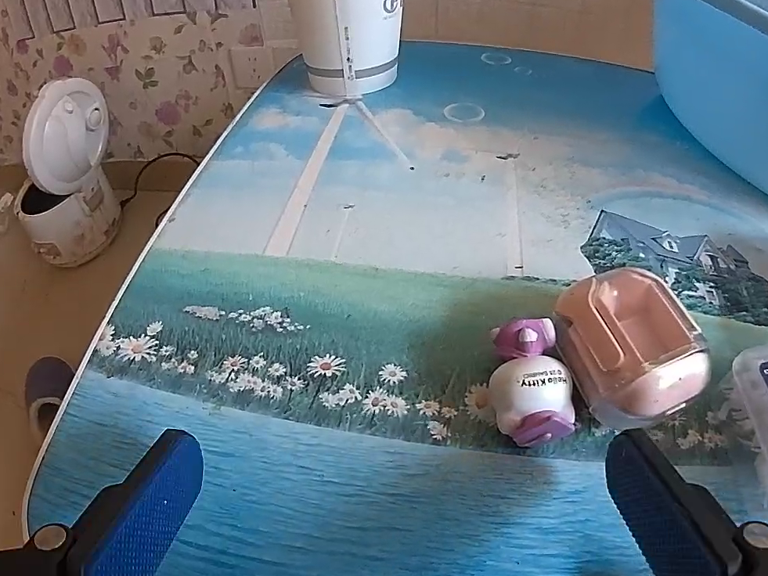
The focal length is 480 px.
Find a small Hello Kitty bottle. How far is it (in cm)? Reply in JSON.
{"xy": [528, 390], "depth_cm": 11.9}
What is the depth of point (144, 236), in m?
0.950
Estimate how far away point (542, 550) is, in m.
0.108
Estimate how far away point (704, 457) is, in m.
0.120
